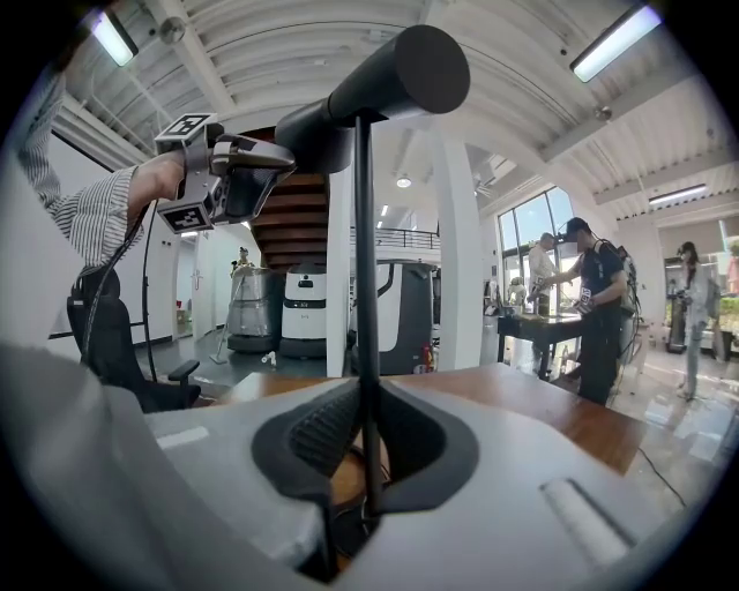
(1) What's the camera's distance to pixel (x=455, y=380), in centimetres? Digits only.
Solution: 55.0
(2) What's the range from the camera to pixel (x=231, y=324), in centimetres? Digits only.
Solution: 186.1
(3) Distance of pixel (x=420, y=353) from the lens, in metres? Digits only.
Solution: 1.447
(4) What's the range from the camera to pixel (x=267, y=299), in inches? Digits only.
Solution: 79.8
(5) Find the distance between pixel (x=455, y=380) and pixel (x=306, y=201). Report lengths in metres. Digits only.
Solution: 2.423
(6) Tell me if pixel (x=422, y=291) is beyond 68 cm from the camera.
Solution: Yes
